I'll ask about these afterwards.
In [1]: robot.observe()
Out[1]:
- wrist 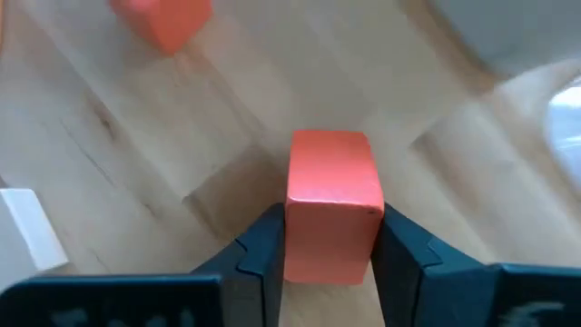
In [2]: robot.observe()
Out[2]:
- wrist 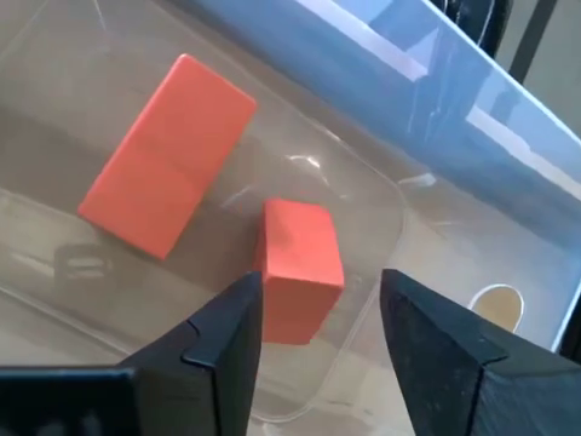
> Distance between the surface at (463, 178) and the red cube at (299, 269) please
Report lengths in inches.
3.6
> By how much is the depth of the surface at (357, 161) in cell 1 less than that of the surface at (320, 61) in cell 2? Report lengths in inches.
2.1
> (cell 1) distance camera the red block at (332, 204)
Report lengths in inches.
3.4
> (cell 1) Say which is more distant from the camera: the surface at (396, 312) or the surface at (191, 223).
surface at (191, 223)
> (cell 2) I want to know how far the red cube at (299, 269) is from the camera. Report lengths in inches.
5.4
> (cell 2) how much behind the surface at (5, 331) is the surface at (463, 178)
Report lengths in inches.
1.7
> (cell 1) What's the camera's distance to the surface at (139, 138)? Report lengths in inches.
4.6
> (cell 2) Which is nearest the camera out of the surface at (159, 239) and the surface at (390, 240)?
surface at (159, 239)
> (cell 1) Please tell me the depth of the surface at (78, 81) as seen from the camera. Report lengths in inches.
4.6
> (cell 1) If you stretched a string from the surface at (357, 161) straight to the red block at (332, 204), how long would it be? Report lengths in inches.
0.9
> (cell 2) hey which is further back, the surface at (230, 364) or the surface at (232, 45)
surface at (232, 45)
